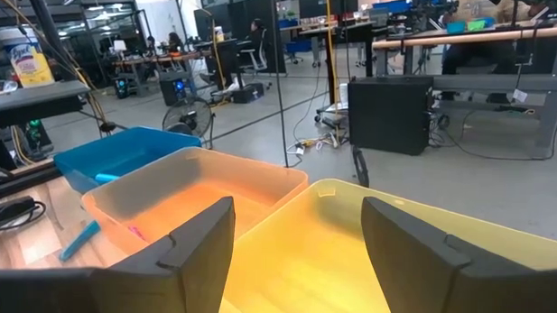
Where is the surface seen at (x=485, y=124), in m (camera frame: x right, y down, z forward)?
(1.915, -0.300, 2.729)

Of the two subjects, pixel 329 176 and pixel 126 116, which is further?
pixel 126 116

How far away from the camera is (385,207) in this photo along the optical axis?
0.308ft

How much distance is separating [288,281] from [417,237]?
245 millimetres

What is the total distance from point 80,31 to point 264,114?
363.3 cm

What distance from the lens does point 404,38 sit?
235.8 cm

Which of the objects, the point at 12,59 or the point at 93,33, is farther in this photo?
the point at 93,33

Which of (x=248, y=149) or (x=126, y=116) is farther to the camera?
(x=126, y=116)

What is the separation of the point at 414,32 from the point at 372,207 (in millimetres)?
2966

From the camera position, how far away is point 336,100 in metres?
3.442

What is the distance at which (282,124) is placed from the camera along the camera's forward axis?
11.027 feet

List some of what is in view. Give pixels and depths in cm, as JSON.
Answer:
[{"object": "translucent yellow plastic tray", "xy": [348, 257], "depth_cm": 31.2}]

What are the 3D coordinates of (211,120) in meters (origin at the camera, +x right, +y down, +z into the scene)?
(-0.737, -0.396, 3.209)

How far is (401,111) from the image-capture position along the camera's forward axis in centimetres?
225.3

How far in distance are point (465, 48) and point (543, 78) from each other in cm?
58.8

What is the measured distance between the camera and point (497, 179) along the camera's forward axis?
1.925 m

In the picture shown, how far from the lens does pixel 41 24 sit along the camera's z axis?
1138mm

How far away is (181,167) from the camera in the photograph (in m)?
0.485
